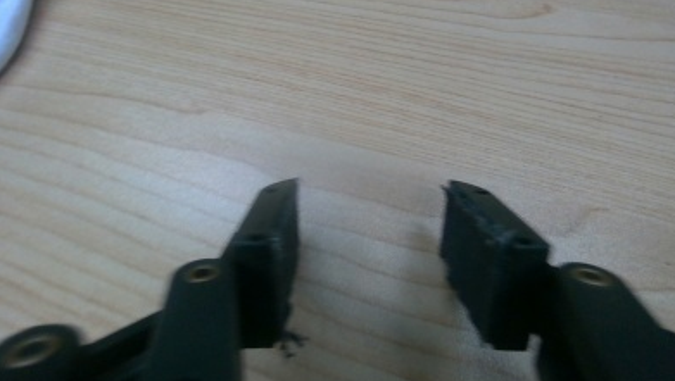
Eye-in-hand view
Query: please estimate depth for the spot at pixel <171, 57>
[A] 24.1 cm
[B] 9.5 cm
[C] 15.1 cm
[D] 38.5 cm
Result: C
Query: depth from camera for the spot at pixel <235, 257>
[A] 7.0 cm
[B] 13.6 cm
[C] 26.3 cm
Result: A
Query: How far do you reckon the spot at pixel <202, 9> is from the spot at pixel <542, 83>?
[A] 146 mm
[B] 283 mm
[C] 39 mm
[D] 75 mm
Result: A
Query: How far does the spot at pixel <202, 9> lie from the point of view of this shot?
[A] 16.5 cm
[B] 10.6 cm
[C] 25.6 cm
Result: A
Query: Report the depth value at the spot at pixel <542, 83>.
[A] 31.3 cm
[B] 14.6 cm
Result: B
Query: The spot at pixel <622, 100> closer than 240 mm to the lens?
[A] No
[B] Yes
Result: B
